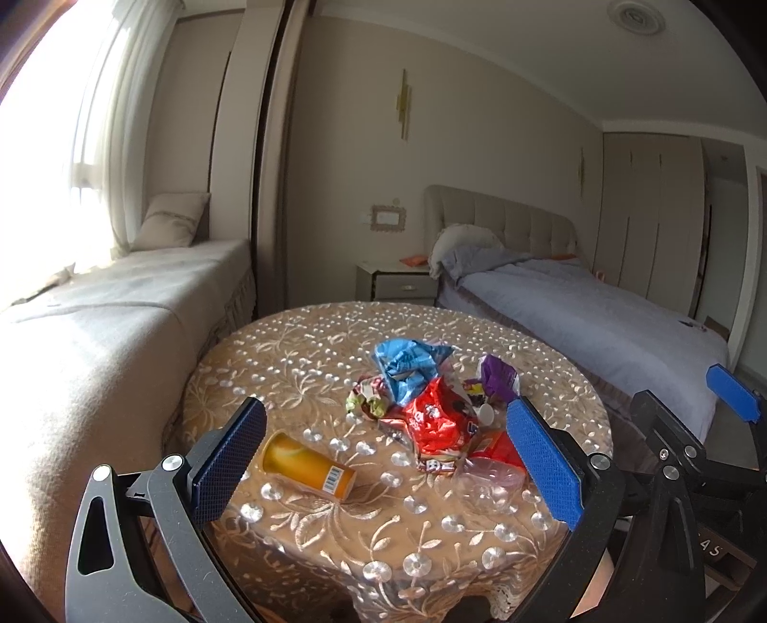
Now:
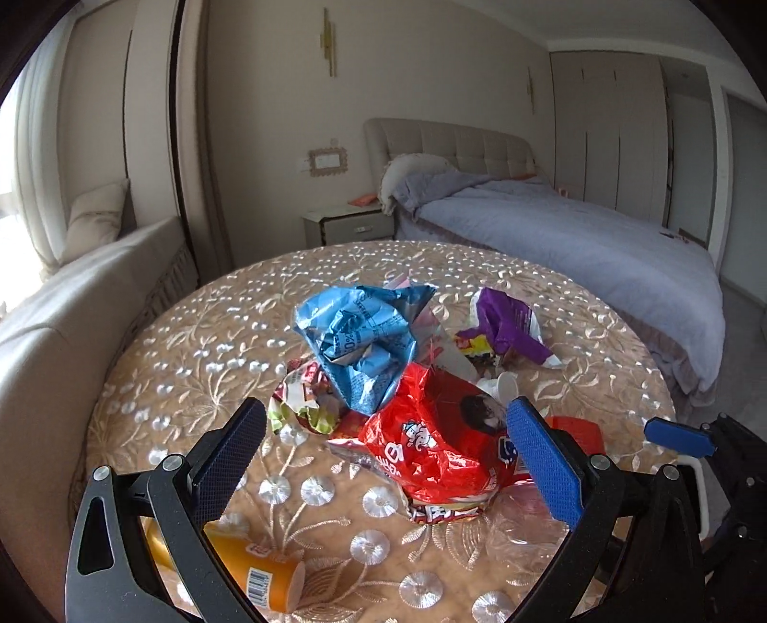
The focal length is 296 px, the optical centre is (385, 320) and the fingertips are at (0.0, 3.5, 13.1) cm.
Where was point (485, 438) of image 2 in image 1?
[461, 416]
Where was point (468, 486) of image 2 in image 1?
[449, 440]
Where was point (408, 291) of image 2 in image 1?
[439, 347]
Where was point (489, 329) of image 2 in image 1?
[484, 380]
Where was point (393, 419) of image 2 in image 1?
[421, 401]
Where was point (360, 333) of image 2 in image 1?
[411, 364]
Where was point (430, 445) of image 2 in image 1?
[436, 416]
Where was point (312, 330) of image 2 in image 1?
[383, 359]
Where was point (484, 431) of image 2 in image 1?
[461, 413]
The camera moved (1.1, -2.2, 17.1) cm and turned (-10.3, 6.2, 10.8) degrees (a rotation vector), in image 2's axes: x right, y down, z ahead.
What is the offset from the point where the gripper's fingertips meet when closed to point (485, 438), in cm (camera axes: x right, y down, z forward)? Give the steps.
Match in image 1: (461, 416)
Lens distortion: large, but it mostly cancels out here
Without the rotation = (461, 416) rotated by (10.3, -6.2, -10.8) degrees = (436, 347)
Shift in y = 347 - 438 = -91 px
Pixels from centre = 347 - 320 = 27 px
Depth = (focal length × move down - pixels from centre × move ahead) / shift = (296 × (-2.2) - 27 × 17.1) / (-91) = (-651.2 - 461.7) / (-91) = -1112.9 / (-91) = 12.2 cm
Right of the camera ≈ 4.6 cm
Down from the camera ≈ 5.4 cm
Offset = (right, down, depth) - fingertips = (4.6, 5.4, 12.2) - (0.0, 3.5, 13.1) = (4.6, 1.9, -0.9) cm
Between the fingers? maybe
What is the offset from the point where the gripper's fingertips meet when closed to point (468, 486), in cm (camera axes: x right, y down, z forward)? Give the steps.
Match in image 1: (449, 440)
Lens distortion: too large to triangulate
Estimated depth ≈ 11.4 cm
Right of the camera ≈ 3.7 cm
Down from the camera ≈ 7.4 cm
Offset = (right, down, depth) - fingertips = (3.7, 7.4, 11.4) - (0.0, 3.5, 13.1) = (3.7, 3.9, -1.7) cm
Between the fingers? no
